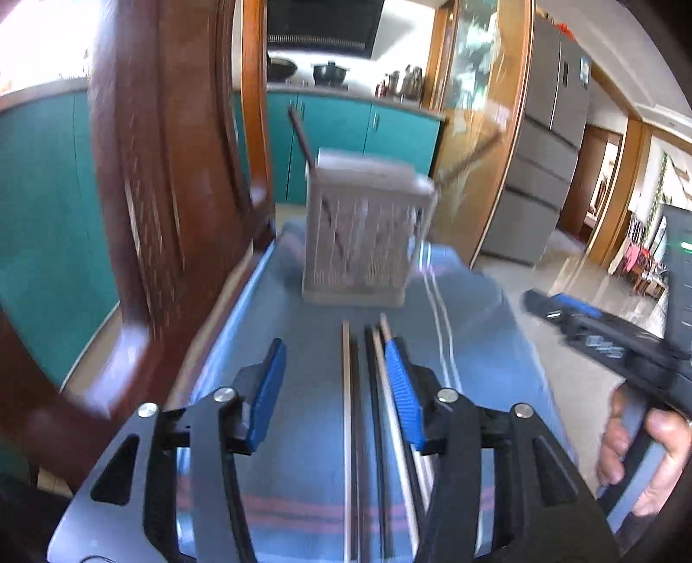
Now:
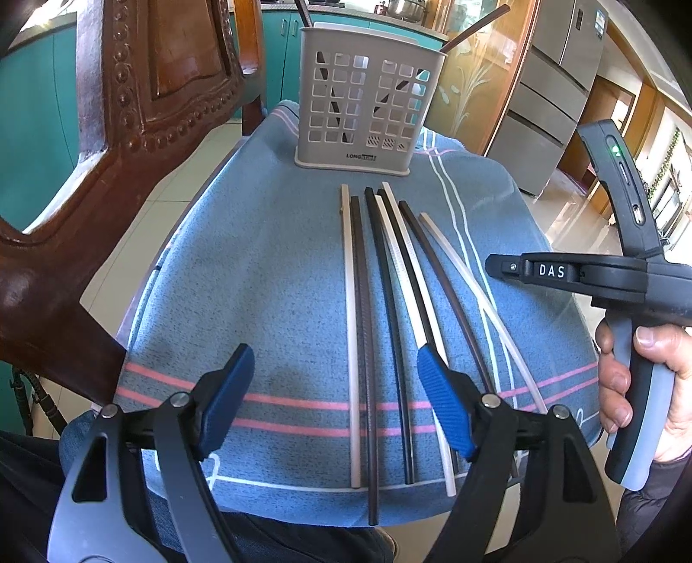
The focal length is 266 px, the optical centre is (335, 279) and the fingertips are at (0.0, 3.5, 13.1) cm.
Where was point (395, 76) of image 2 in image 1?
[391, 220]
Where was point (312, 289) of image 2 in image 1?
[317, 425]
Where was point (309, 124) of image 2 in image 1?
[314, 265]
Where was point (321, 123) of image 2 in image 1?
[325, 265]
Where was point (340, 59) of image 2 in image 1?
[342, 207]
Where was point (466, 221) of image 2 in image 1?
[452, 346]
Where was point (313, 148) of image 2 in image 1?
[318, 287]
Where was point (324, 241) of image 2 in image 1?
[327, 382]
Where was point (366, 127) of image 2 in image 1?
[365, 267]
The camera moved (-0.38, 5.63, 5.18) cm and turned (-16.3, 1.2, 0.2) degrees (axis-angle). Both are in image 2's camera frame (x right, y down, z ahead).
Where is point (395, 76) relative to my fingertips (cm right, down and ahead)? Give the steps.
Same point in image 1: (391, 220)
Lens distortion: too large to triangulate
Estimated depth ≈ 19.6 cm
Right of the camera ≈ 5.9 cm
Down from the camera ≈ -19.5 cm
From the fingertips = (right, down, depth) − fingertips = (5.9, -19.5, 19.6) − (0.0, 3.5, 13.1) = (5.9, -23.0, 6.5) cm
Would closing now pinch that exact spot? no
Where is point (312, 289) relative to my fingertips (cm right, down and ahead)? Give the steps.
Same point in image 1: (317, 425)
Lens distortion: too large to triangulate
Estimated depth ≈ 16.9 cm
Right of the camera = (x − centre x) × depth / focal length = (312 − 335) × 16.9 / 266 = -1.5 cm
Down from the camera = (y − centre y) × depth / focal length = (289 − 279) × 16.9 / 266 = 0.6 cm
From the fingertips = (right, down, depth) − fingertips = (-1.5, 0.6, 16.9) − (0.0, 3.5, 13.1) = (-1.5, -2.9, 3.8) cm
Would closing now pinch that exact spot? no
